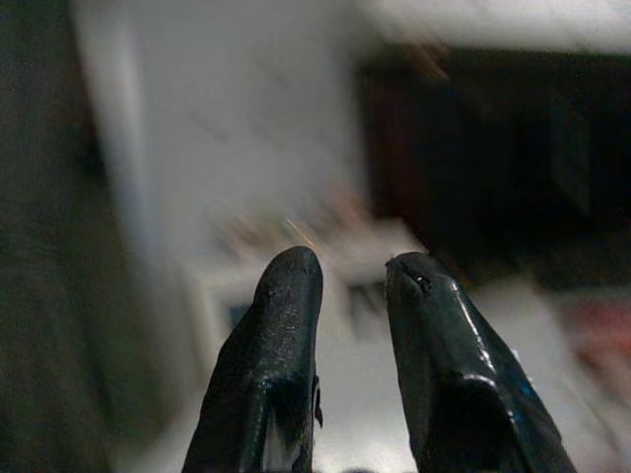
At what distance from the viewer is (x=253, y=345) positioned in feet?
0.208

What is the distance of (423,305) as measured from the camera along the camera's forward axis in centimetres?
7.0

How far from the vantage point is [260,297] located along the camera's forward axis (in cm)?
7.8

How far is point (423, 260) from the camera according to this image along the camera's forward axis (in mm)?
82

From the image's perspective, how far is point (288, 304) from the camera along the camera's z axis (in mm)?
71
